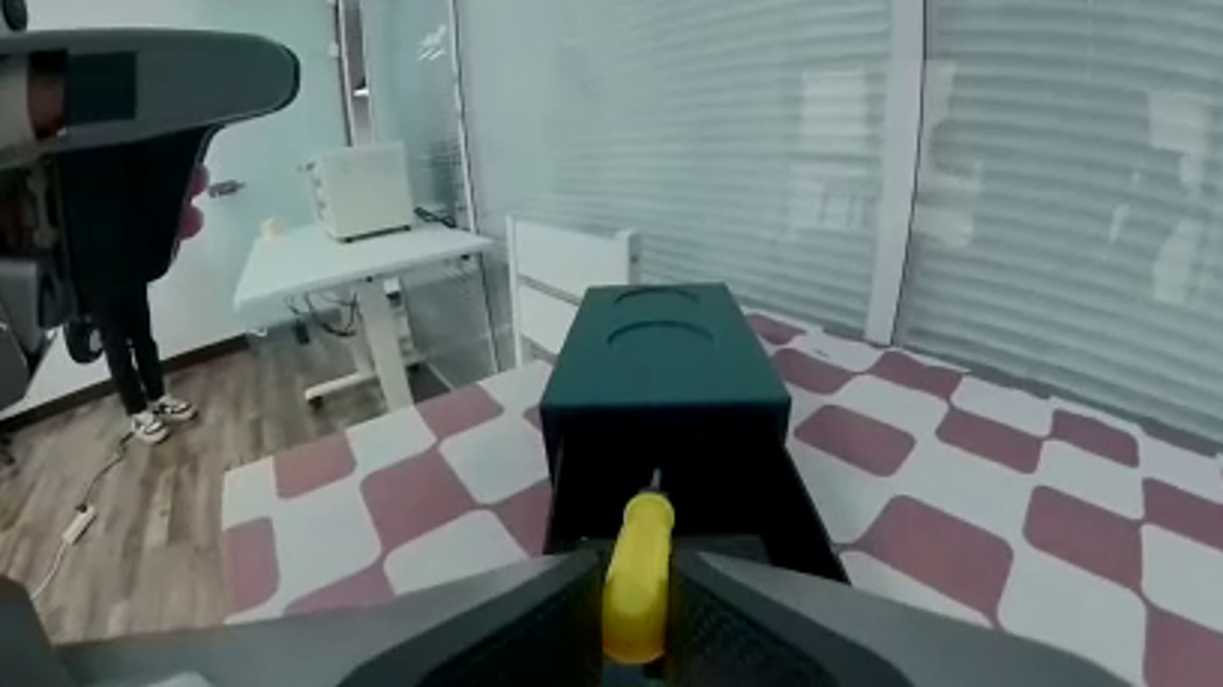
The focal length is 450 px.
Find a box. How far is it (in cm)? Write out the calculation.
Pixel: (660, 370)
Edge pixels: (541, 430), (786, 430)
Span in the image = 786 - 541 = 245 px
True span ~ 14.6 cm
Depth = focal length * true span / span in the image = 450 * 14.6 / 245 = 26.8 cm
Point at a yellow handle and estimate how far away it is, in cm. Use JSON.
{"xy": [639, 574], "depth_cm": 10.3}
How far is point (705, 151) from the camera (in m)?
0.588
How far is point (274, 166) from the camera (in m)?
2.203
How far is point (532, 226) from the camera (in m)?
0.765
